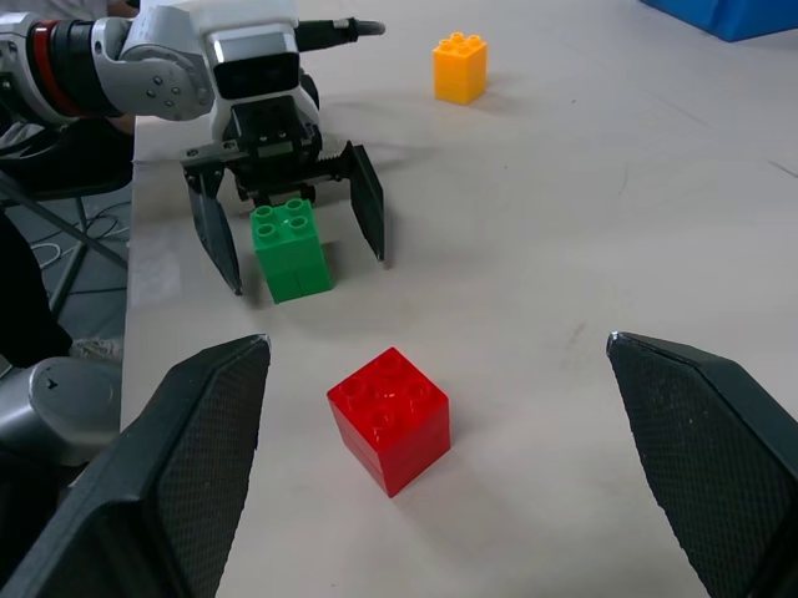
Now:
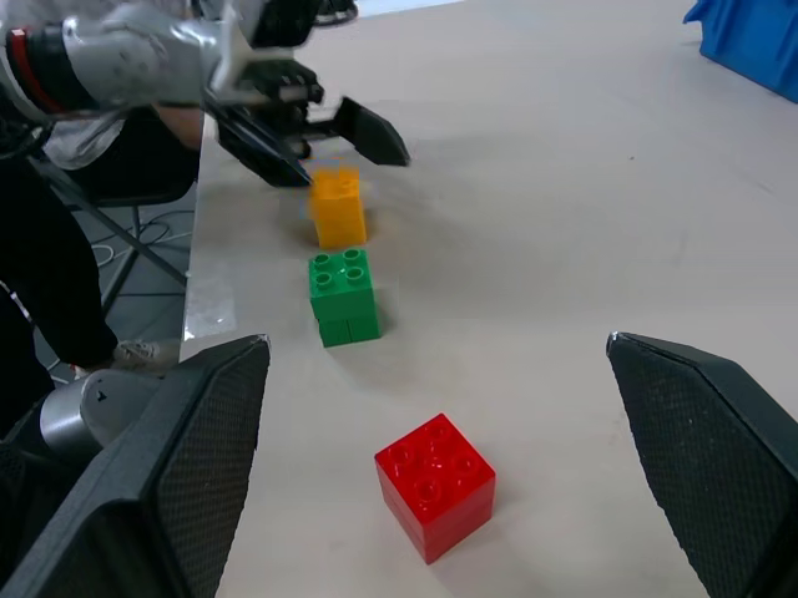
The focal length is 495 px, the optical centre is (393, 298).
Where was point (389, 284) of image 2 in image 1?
[338, 237]
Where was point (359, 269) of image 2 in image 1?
[303, 218]
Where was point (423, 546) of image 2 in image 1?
[382, 477]
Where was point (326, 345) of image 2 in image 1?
[276, 301]
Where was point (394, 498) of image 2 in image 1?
[350, 434]
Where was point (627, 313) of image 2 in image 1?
[575, 245]
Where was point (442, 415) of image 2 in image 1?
[392, 348]
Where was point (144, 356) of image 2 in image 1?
[102, 353]
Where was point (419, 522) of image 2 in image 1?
[374, 450]
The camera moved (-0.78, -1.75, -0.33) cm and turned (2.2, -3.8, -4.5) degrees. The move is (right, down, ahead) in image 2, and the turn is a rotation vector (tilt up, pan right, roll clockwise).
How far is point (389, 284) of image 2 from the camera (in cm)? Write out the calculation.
Match in image 1: (338, 237)
Lens distortion: small
Corrected for the turn = (338, 237) rotated by (-2.2, 3.8, 4.5) degrees = (375, 254)
Parallax in y = 254 - 284 = -30 px
Pixels from centre = 254 - 298 = -44 px
Depth = (focal length * move down - pixels from centre * move ahead) / parallax = (495 * (-1.75) - (-44) * (-0.33)) / (-30) = (-866.25 - 14.52) / (-30) = -880.77 / (-30) = 29.4 cm
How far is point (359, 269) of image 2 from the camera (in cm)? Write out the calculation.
Match in image 1: (303, 218)
Lens distortion: small
Corrected for the turn = (303, 218) rotated by (-2.2, 3.8, 4.5) degrees = (343, 233)
Parallax in y = 233 - 269 = -36 px
Pixels from centre = 233 - 298 = -65 px
Depth = (focal length * move down - pixels from centre * move ahead) / parallax = (495 * (-1.75) - (-65) * (-0.33)) / (-36) = (-866.25 - 21.45) / (-36) = -887.7 / (-36) = 24.7 cm
